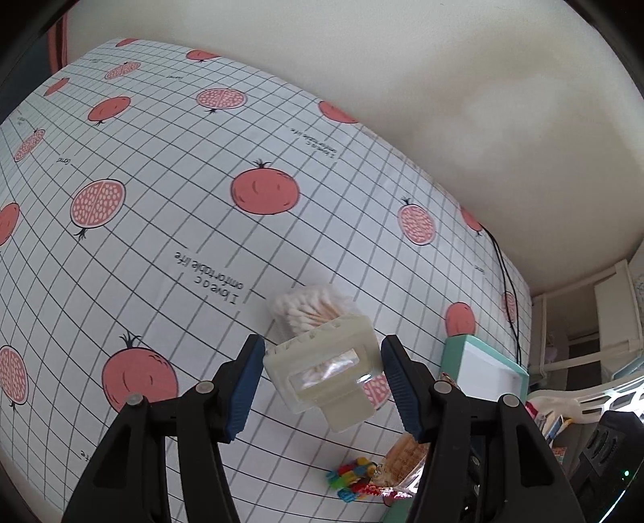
1. Estimate the distance that separates the pomegranate-print tablecloth @ (169, 209) and the colourful toy @ (350, 478).
a: 32.2cm
b: 125.9cm
c: 63.7cm
d: 248.8cm
a
2. From this vantage point, how far off is the translucent white plastic clip @ (324, 376)?
a: 12.1cm
b: 18.4cm
a
3. How far does the translucent white plastic clip @ (324, 376) sit from the surface at (290, 189)?
a: 45.9cm
b: 22.3cm
b
